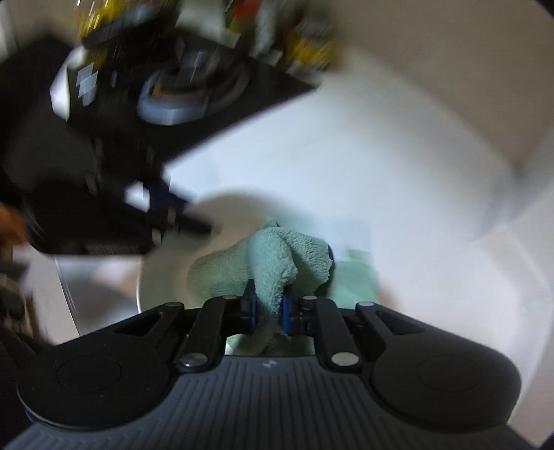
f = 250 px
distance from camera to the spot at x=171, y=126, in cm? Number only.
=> 36.4
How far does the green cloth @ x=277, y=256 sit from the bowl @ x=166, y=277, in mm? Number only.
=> 126
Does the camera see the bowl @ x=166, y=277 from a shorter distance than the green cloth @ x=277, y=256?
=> No
